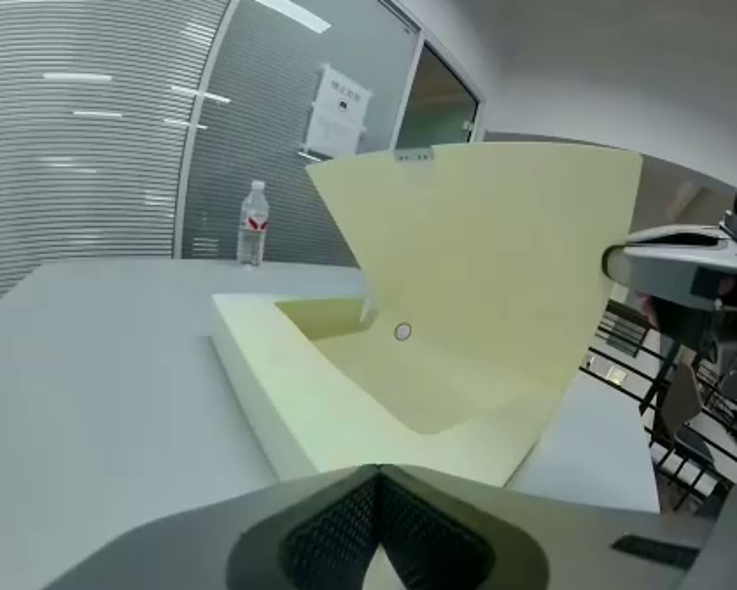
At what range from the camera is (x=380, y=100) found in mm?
1445

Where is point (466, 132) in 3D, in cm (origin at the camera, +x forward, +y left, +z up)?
(215.6, -85.0, 148.1)

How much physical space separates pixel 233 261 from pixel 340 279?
0.322 meters

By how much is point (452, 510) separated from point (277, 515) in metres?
0.050

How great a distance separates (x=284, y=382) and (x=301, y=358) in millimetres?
35

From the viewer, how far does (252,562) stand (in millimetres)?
37

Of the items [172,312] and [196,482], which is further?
[172,312]

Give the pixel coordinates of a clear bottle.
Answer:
[252,223]

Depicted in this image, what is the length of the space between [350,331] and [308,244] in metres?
1.182

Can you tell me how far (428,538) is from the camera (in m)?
0.060

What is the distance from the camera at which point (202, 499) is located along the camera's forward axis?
11.2cm

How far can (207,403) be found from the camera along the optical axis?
0.192m

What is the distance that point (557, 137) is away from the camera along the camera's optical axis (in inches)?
69.04

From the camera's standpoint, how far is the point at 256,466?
147 millimetres

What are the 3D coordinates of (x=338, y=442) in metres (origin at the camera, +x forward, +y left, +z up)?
(0.126, 0.016, -0.078)

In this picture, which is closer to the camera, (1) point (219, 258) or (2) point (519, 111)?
(1) point (219, 258)

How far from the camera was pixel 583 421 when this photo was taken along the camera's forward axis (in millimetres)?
291

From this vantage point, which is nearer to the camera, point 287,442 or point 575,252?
point 287,442
